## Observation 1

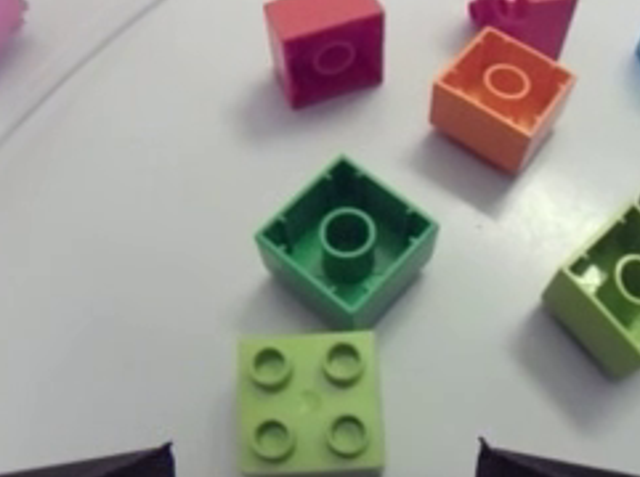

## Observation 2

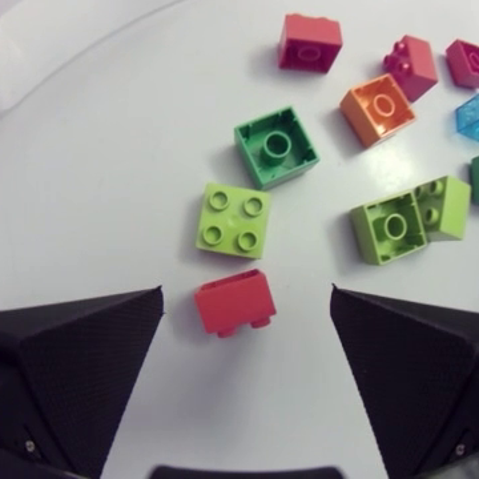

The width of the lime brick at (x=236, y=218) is 1.2in.
